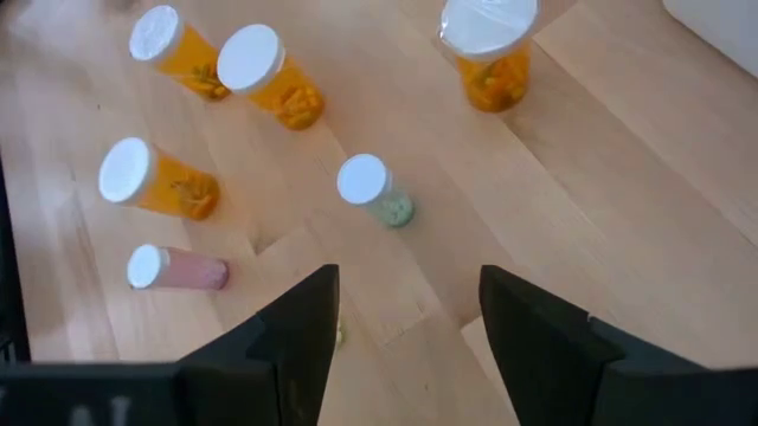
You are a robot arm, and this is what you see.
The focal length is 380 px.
Question: If this photo were cropped to just its left half, would most of the white cap located at [251, 57] survive the crop?
Answer: yes

Question: For a person standing opposite the camera and facing it, which side of the white cap located at [251, 57] is the pale greenish bottle located at [367, 188] on from their point of view, right or left?
Answer: left

Question: With y growing downward, would a filter keeping objects whose y is smaller than the y of the white cap located at [251, 57] keep the pale greenish bottle located at [367, 188]?
Answer: no

